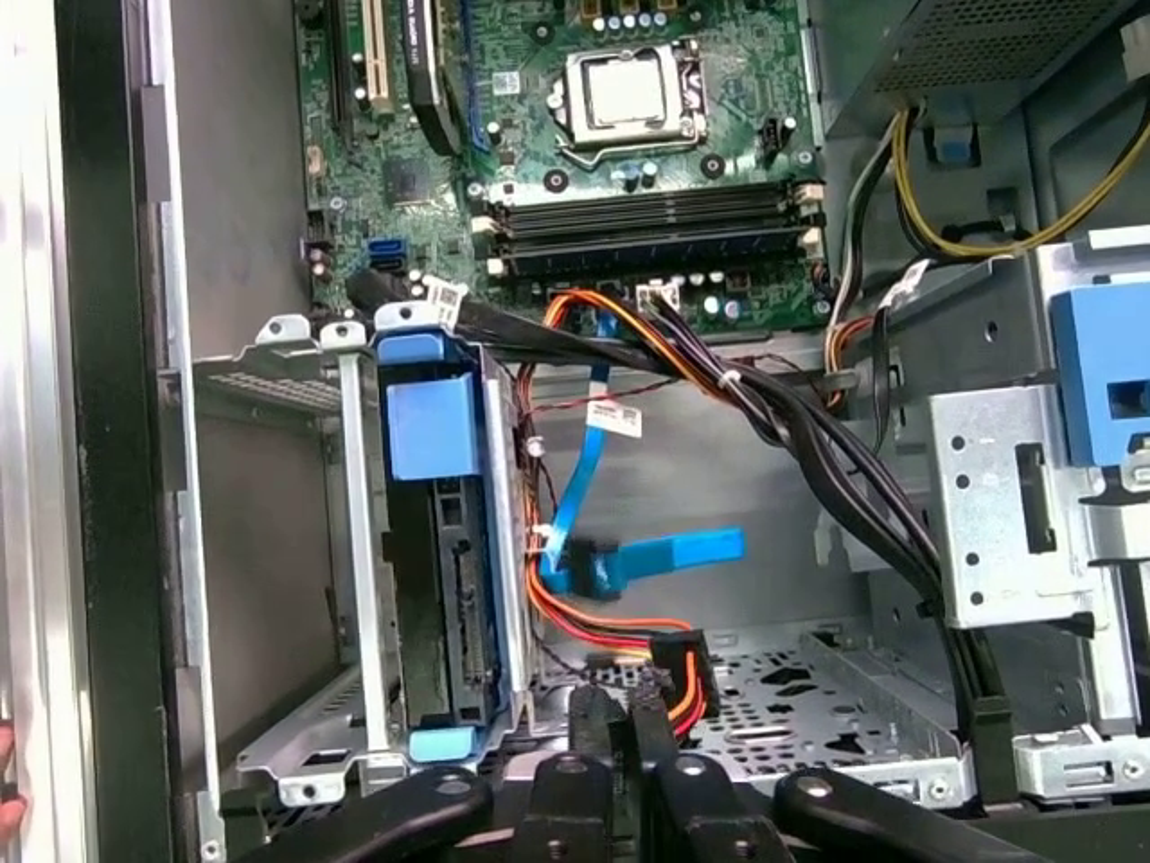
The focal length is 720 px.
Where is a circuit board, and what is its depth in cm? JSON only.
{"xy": [378, 180], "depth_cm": 33.8}
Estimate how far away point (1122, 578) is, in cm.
18.2
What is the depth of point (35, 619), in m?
0.350
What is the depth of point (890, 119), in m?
0.332
